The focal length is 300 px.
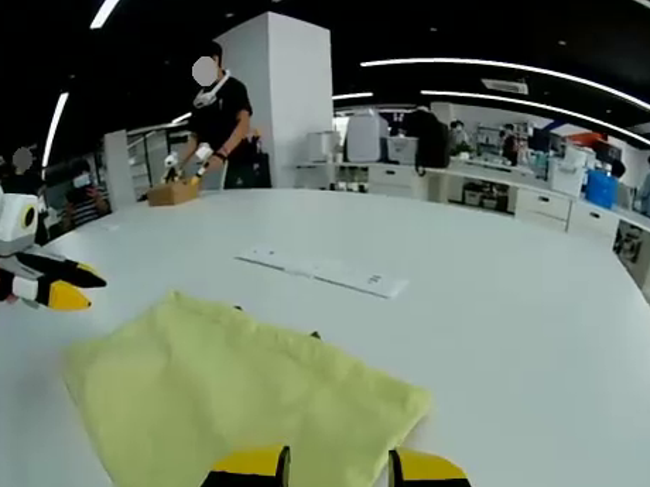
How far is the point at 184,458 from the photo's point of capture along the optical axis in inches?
5.93

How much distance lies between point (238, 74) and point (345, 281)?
11.218ft

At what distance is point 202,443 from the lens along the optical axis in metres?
0.163

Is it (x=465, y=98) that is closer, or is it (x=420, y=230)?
(x=420, y=230)

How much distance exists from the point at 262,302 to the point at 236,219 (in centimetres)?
48.2

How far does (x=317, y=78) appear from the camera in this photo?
3246 millimetres

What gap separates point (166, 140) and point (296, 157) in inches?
163.29

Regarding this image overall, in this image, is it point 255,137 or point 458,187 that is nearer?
point 255,137

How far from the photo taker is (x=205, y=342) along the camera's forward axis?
0.281m

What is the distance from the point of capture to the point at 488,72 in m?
4.643

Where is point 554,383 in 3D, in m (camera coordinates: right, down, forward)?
(0.216, 0.117, 0.194)

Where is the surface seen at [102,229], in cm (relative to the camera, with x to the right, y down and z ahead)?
(-95.7, -11.6, 104.1)

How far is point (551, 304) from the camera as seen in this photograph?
322 mm

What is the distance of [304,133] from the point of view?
3222 mm

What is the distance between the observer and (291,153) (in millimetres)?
3131

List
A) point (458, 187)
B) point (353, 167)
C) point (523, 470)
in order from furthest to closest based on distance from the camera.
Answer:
point (458, 187) → point (353, 167) → point (523, 470)

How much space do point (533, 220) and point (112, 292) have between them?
2243 mm

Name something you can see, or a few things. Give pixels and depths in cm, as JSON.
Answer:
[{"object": "person", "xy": [215, 119], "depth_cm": 146.5}]
